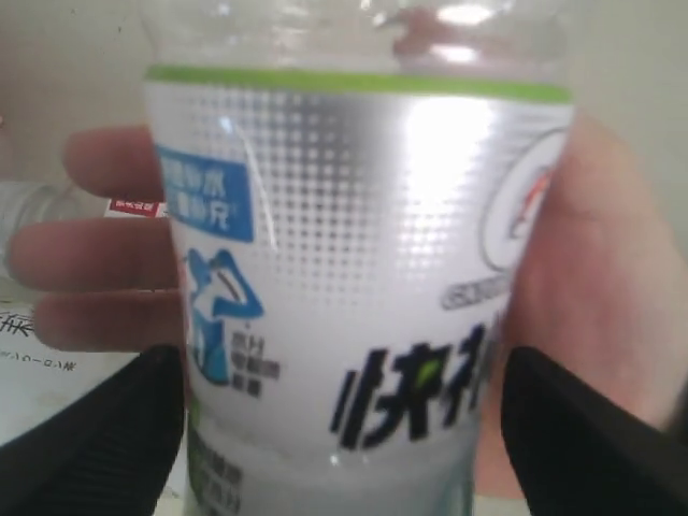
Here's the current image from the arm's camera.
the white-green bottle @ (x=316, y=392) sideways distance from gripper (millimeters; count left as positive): +4
